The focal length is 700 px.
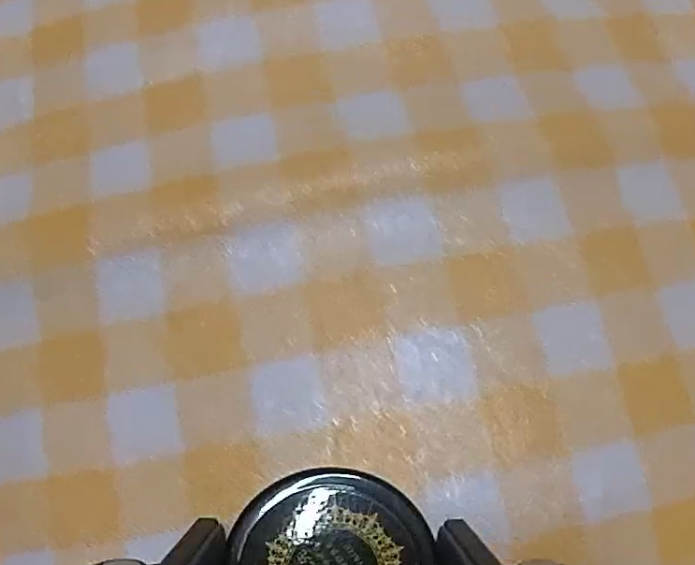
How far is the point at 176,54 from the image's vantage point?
21.4 centimetres

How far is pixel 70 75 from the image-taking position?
0.214 m

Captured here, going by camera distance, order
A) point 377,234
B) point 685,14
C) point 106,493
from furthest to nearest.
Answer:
point 685,14, point 377,234, point 106,493

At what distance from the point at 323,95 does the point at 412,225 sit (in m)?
0.050

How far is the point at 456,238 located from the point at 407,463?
0.205ft

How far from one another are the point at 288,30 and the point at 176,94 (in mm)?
41

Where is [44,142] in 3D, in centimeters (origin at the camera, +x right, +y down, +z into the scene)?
(-9.6, -4.7, 20.5)

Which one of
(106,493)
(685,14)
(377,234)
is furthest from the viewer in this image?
(685,14)

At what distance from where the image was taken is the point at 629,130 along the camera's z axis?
0.659 ft

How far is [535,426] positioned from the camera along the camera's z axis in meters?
0.170

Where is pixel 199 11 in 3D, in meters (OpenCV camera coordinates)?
(-0.049, -0.092, 0.220)

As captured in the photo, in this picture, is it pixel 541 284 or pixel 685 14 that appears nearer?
pixel 541 284

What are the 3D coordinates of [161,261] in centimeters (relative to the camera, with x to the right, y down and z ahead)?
(-5.2, -0.6, 19.0)

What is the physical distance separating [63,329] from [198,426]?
4.9 cm

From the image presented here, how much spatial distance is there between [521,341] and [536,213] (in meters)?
0.038

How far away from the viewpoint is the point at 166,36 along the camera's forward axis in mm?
217

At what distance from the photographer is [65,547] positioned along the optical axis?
163 mm

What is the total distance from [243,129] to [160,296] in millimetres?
56

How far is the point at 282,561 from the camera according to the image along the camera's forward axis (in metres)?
0.133

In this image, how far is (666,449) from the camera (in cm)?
16.6

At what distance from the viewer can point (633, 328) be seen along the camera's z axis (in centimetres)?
17.9

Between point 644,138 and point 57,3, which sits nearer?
point 644,138
